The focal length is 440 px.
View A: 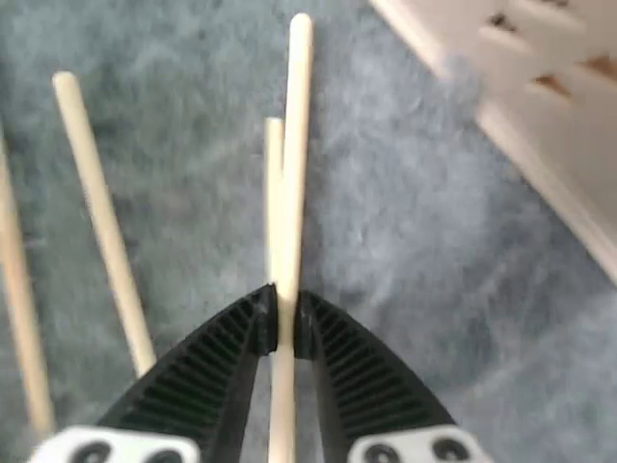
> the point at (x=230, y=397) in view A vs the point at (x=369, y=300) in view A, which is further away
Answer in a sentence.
Checking the point at (x=230, y=397) in view A against the point at (x=369, y=300) in view A, the farther from the camera turns out to be the point at (x=369, y=300) in view A.
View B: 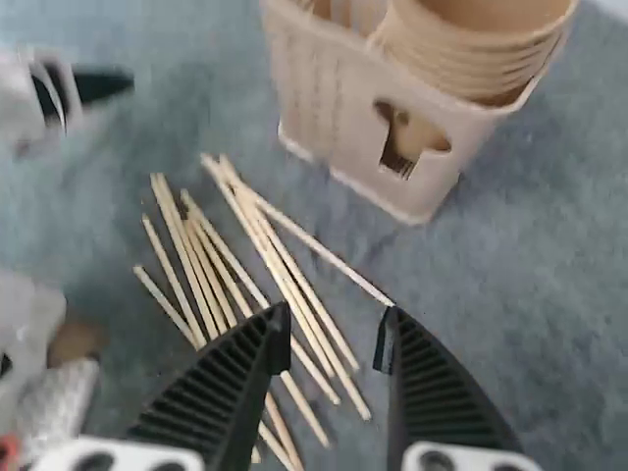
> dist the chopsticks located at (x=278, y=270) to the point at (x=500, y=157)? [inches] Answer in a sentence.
A string stretched from the chopsticks located at (x=278, y=270) to the point at (x=500, y=157) would measure 7.6in.
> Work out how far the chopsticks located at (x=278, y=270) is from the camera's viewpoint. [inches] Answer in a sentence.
The range from the camera to the chopsticks located at (x=278, y=270) is 12.9in.
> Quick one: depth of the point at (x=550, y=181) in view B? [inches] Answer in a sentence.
The depth of the point at (x=550, y=181) in view B is 13.5in.
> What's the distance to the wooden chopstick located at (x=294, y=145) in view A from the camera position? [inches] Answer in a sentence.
The distance from the camera to the wooden chopstick located at (x=294, y=145) in view A is 5.2in.
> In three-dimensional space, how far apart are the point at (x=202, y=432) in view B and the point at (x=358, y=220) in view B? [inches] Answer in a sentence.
The point at (x=202, y=432) in view B and the point at (x=358, y=220) in view B are 10.4in apart.
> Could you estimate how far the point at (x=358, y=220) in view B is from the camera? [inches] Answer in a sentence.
In camera coordinates, the point at (x=358, y=220) in view B has a depth of 13.2in.
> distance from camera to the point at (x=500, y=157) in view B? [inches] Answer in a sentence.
The point at (x=500, y=157) in view B lies at roughly 13.7in from the camera.
